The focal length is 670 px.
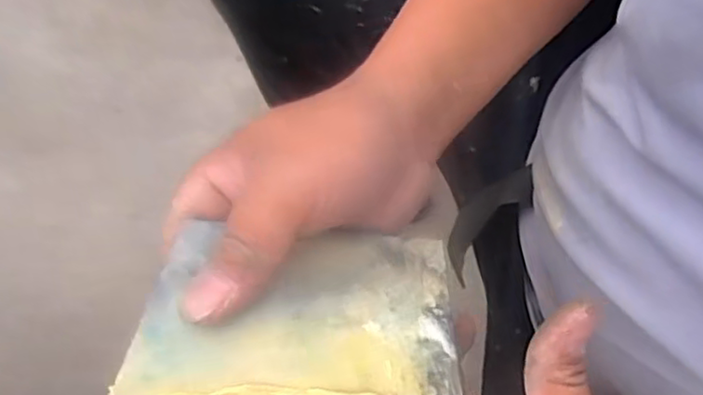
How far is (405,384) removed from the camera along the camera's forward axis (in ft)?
0.859

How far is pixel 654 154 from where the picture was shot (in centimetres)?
29.2

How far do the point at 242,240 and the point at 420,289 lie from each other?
82 millimetres

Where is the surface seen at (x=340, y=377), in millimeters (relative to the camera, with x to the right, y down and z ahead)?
(-4, 69, 255)

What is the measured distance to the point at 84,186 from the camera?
95.6cm

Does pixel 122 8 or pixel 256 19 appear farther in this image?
pixel 122 8

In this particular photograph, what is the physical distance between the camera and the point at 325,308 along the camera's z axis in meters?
0.269

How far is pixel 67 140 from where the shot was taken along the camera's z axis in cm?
97.7

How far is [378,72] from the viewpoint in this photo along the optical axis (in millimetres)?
298

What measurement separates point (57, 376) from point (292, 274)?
0.738 metres

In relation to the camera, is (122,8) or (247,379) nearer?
(247,379)

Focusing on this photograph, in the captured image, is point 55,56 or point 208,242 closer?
point 208,242

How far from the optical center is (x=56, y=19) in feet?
3.425

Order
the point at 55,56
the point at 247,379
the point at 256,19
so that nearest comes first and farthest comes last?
the point at 247,379, the point at 256,19, the point at 55,56

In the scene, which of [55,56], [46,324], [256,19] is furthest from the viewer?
[55,56]

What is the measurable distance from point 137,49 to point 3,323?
427 mm

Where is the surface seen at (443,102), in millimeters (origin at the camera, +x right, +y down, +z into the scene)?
(42, -43, 305)

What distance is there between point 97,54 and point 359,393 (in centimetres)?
89.5

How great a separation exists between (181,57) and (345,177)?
2.681 ft

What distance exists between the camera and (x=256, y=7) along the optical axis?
0.504 m

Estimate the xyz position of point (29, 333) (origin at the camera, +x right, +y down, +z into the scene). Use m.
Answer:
(-0.427, 0.180, 0.908)

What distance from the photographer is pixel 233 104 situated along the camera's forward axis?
3.325 ft
